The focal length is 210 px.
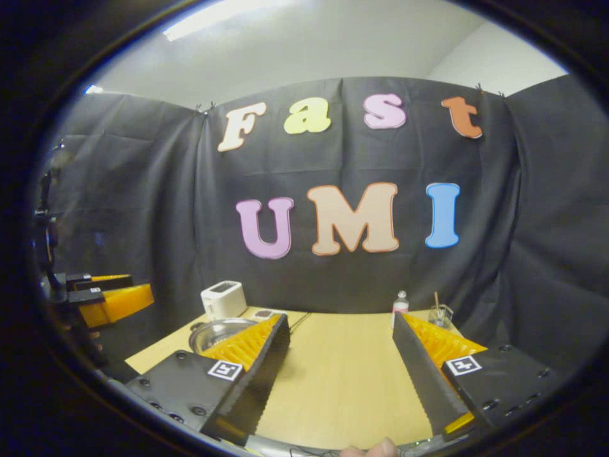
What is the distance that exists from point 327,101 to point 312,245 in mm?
706

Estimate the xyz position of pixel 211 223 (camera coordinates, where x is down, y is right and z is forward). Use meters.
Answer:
(-0.030, -0.467, 0.937)

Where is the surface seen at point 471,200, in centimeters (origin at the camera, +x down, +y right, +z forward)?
(-13.4, 64.9, 59.6)

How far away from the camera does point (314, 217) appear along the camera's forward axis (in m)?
0.782

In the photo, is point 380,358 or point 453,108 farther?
point 453,108

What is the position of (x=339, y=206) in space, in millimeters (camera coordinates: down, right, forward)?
(-92, 129, 748)

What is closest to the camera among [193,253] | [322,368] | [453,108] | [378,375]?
[378,375]

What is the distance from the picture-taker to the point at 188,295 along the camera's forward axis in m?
0.953

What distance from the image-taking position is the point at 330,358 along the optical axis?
0.490m

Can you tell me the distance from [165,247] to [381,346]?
1.123 metres

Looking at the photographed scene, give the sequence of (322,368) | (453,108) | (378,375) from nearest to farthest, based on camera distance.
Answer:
1. (378,375)
2. (322,368)
3. (453,108)

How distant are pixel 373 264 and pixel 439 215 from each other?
0.339 m

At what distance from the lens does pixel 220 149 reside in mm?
899

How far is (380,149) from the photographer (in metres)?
0.687

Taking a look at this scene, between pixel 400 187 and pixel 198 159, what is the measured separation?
993mm

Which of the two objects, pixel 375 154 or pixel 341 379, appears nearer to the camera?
pixel 341 379

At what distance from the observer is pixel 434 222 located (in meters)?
0.654

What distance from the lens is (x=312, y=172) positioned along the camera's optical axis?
2.529 ft

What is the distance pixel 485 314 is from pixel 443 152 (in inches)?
34.53

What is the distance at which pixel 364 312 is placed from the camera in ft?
2.493

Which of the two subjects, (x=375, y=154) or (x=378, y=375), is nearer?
(x=378, y=375)

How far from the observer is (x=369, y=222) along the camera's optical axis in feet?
2.370

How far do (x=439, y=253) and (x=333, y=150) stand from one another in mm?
623
